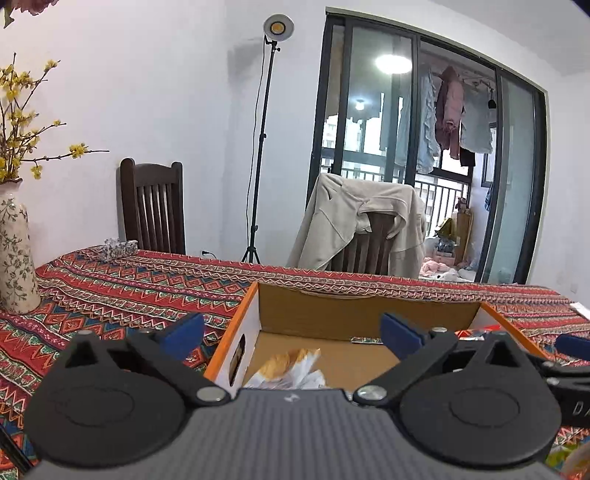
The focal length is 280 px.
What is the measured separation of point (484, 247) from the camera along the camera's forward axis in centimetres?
202.6

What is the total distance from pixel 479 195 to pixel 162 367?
4.155 meters

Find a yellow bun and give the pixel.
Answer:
[288, 363]

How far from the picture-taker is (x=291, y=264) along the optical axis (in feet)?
4.033

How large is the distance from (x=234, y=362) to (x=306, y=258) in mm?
938

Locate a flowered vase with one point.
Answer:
[14, 254]

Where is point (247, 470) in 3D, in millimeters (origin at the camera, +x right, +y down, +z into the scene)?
(-8, 39, 36)

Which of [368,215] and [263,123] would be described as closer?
[368,215]

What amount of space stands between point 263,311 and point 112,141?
651mm

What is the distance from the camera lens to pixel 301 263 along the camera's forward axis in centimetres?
116.8

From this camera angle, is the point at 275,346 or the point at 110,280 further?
the point at 110,280

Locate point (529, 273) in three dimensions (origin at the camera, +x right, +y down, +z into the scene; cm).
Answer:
(239.8, 27.8, 201.4)

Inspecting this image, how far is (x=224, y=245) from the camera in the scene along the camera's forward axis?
1.894 metres

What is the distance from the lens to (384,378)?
0.066 meters

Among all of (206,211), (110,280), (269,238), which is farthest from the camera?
(269,238)

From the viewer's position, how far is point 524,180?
193.3 cm

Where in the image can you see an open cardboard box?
(369, 313)

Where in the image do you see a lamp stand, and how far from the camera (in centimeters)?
(260, 147), 157.3 centimeters

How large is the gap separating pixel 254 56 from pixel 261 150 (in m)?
0.728

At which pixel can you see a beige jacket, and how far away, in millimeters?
[360, 221], 1129 millimeters

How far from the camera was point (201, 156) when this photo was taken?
1.341 m

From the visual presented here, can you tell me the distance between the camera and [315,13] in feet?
5.044
